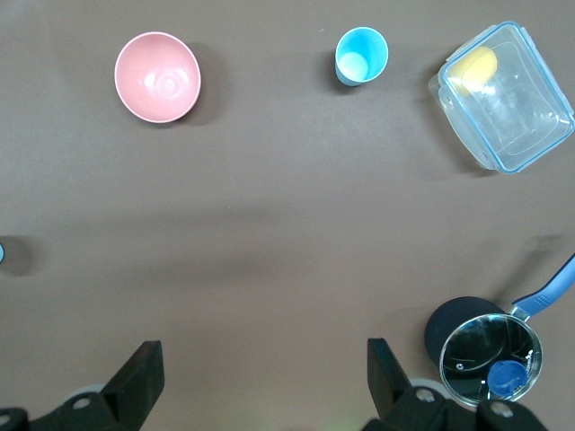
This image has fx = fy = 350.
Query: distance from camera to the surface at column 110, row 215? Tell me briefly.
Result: 0.626 meters, roughly.
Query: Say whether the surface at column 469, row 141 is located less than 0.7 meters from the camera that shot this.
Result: Yes.
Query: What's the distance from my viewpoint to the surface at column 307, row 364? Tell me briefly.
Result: 0.671 meters from the camera.
